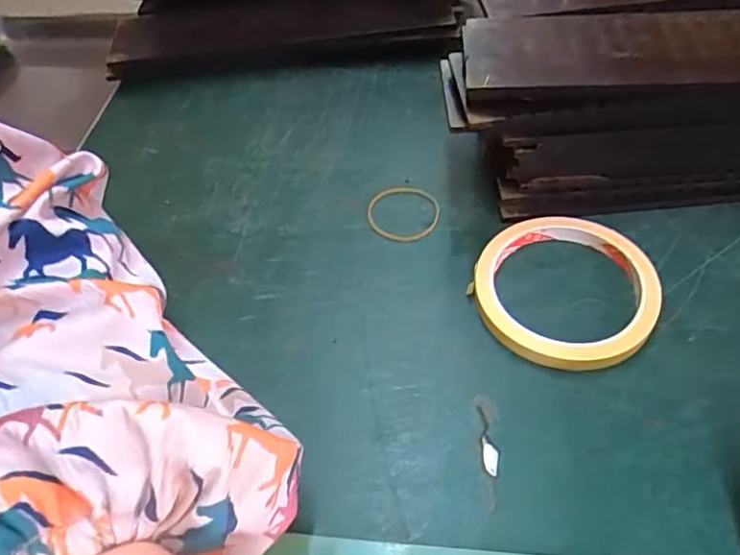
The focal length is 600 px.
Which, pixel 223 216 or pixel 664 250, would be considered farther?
pixel 223 216

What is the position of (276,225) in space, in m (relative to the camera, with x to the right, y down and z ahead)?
(-0.058, -0.032, 0.373)

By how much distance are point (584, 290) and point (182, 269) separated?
0.751 ft

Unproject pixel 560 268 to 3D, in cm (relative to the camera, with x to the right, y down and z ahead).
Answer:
(10.8, -0.5, 34.2)

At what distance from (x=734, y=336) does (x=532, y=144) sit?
144mm

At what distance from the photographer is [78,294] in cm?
23.8

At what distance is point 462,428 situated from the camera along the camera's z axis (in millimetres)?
283

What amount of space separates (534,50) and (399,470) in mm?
226

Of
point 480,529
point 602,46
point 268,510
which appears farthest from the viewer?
point 602,46

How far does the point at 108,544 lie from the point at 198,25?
0.43 metres

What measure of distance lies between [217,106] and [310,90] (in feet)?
0.24

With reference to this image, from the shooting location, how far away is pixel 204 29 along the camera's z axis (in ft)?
1.61

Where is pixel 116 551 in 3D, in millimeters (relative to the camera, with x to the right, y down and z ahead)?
(-74, 80, 176)

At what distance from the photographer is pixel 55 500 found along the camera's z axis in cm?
17.5

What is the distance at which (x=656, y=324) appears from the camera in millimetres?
306

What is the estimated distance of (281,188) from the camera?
0.39m

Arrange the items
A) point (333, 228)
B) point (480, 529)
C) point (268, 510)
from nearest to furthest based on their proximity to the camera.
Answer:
point (268, 510) < point (480, 529) < point (333, 228)

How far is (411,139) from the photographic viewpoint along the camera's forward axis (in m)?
0.42

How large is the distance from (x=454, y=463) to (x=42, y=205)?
0.21m

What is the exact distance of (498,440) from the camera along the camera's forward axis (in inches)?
10.98

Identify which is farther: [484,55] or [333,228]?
[333,228]

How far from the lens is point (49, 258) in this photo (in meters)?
0.25

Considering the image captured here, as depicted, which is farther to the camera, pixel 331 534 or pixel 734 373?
pixel 734 373
